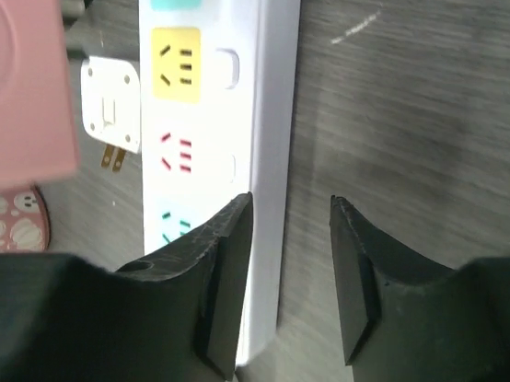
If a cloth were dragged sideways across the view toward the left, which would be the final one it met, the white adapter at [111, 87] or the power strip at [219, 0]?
the white adapter

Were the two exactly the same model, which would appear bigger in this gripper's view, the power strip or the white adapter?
the power strip

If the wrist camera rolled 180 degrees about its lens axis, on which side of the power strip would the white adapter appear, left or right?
right

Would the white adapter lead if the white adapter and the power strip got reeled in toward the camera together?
no

